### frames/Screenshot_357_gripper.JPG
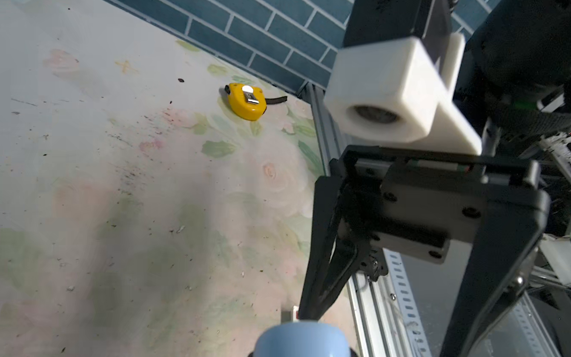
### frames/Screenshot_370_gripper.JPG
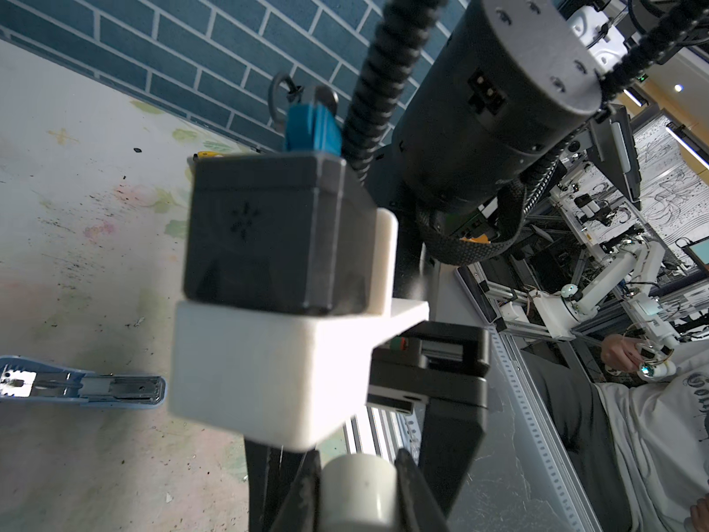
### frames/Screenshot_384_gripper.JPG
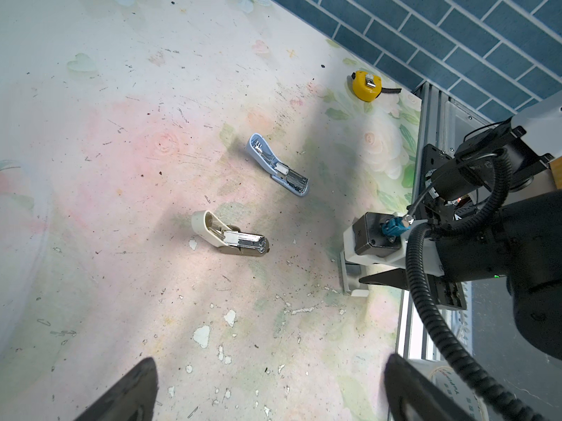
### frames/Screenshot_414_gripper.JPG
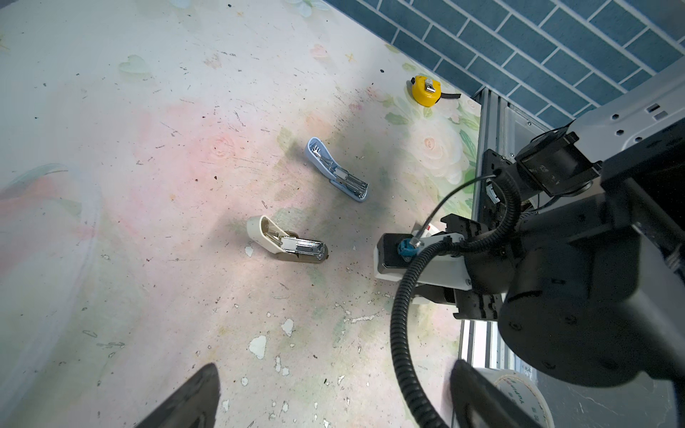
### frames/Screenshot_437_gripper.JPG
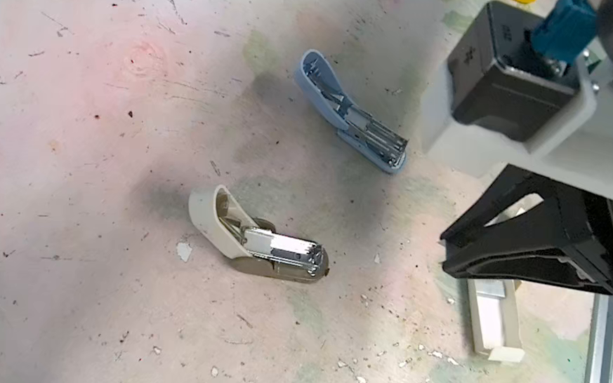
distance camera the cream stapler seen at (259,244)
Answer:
29.9 cm
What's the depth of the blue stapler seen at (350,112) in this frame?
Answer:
37.0 cm
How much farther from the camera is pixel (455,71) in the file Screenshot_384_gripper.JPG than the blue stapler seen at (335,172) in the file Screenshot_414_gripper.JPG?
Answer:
26.2 cm
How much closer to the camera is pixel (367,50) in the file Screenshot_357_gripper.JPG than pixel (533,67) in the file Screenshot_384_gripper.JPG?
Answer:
46.1 cm
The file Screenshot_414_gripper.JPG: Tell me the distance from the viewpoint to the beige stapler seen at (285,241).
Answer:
28.4 cm
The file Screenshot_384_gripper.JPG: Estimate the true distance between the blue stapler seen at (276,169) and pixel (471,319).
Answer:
38.3 cm
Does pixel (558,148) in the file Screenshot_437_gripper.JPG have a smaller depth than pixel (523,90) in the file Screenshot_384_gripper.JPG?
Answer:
yes
